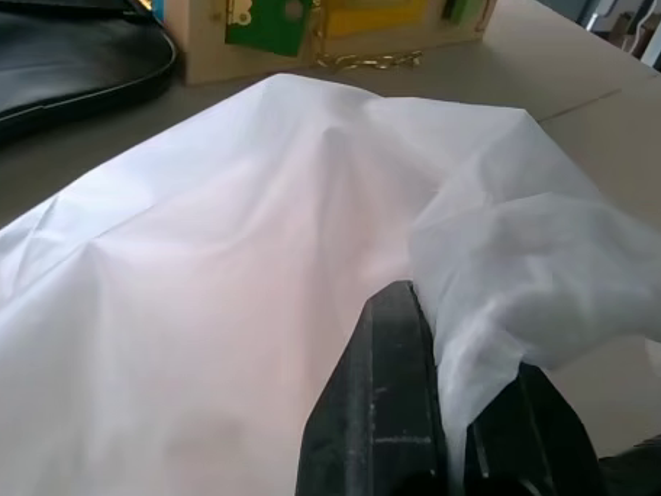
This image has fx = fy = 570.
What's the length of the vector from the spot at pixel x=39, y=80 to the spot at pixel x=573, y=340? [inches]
~14 in
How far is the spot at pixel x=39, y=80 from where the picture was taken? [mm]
I'd estimate 336 mm.
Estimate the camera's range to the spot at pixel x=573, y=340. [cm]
About 7 cm from the camera.
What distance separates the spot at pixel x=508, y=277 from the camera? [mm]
It's 71 mm away.
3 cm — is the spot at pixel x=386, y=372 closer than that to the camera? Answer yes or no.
no
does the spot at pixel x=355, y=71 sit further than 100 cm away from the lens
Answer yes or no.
no
